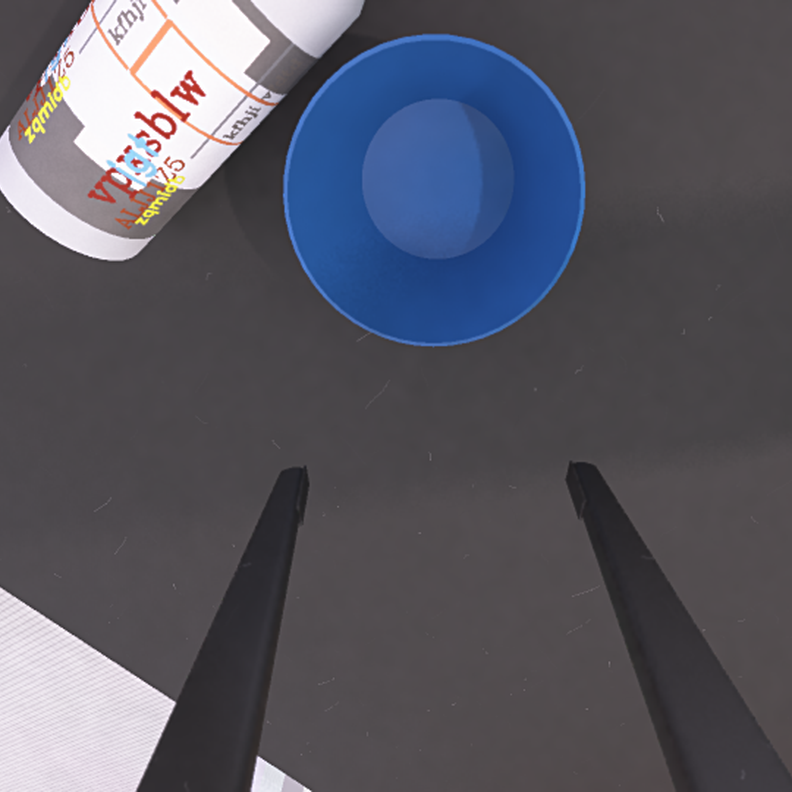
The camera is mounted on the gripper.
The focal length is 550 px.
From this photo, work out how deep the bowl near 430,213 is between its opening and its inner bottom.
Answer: 4.9 cm
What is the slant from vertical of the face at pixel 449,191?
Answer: 90 degrees
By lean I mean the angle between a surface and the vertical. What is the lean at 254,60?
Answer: 47 degrees
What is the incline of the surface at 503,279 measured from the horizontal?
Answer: 67 degrees
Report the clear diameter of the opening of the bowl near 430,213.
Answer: 10.8 cm
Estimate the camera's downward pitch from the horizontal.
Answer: 57 degrees
